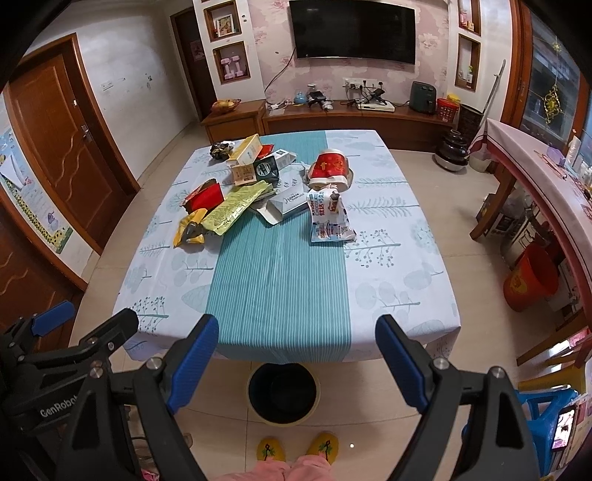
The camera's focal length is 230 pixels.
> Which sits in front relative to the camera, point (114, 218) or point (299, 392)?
Point (299, 392)
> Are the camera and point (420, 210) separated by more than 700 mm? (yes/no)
No
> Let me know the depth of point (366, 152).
567 mm
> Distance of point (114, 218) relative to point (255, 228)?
2155 mm
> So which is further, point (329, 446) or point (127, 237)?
Point (127, 237)
